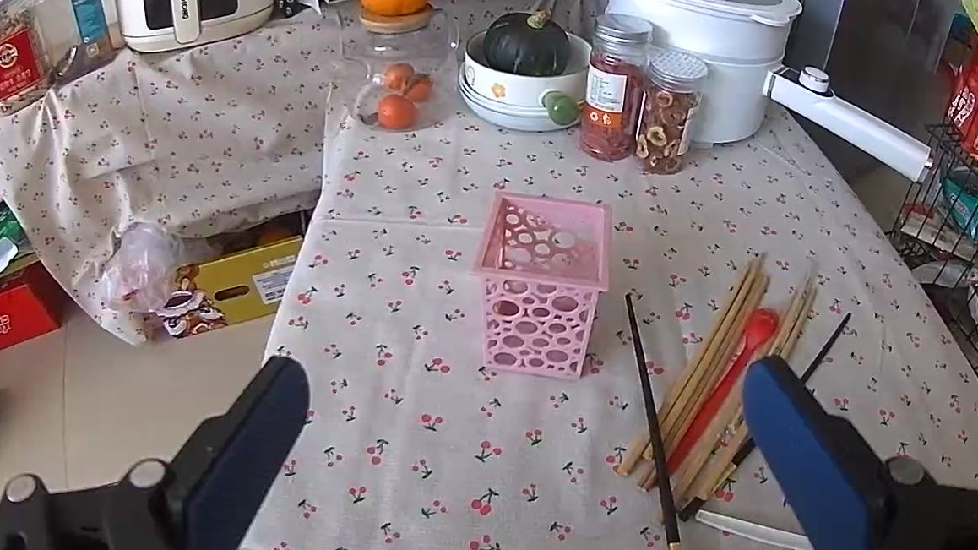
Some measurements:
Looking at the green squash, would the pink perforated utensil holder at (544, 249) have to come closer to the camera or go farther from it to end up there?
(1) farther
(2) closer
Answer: 1
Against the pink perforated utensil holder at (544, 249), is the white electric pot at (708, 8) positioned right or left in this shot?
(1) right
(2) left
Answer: 1
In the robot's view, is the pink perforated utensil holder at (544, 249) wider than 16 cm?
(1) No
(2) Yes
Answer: 1
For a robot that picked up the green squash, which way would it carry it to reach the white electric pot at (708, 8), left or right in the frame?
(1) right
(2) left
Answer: 1
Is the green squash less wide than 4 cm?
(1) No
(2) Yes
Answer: 1
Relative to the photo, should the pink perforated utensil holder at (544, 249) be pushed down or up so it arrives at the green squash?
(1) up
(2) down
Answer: 1
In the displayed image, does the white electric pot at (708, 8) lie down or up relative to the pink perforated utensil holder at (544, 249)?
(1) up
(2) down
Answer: 1
